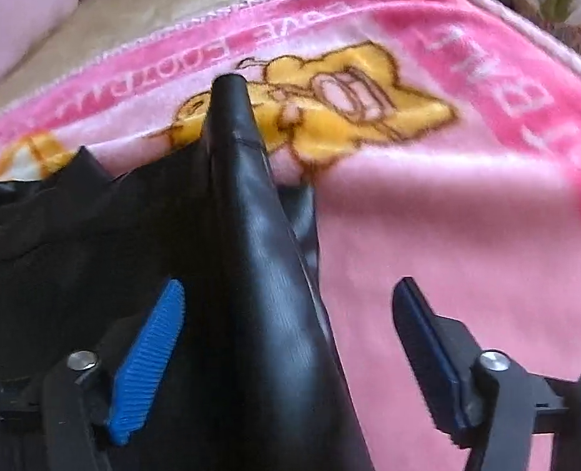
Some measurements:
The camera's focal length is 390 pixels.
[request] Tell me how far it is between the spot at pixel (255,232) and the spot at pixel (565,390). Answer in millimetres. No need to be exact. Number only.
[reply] 115
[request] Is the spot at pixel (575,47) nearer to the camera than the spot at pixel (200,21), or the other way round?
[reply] spot at pixel (200,21)
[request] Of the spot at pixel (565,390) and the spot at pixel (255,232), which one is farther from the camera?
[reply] spot at pixel (255,232)
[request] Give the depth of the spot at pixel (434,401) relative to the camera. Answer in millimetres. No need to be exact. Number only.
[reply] 79
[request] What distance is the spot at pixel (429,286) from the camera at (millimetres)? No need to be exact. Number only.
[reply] 167
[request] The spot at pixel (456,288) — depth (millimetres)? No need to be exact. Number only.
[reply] 162
